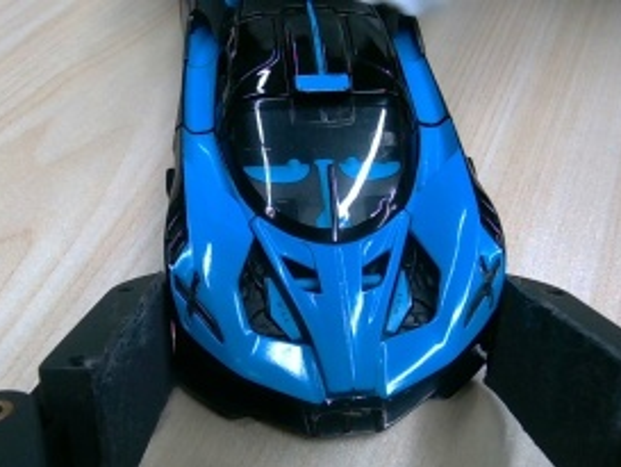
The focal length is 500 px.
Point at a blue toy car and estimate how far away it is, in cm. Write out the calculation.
Location: (337, 260)
Endpoints: (167, 218), (497, 218)
Size in the image = 497 − 167 = 330 px
Physical size ≈ 5.9 cm
Distance from the camera = focal length × physical size ÷ size in the image = 500 × 5.9 ÷ 330 = 8.9 cm
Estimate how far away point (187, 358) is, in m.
0.086
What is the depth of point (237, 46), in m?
0.100
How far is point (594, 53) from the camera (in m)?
0.168
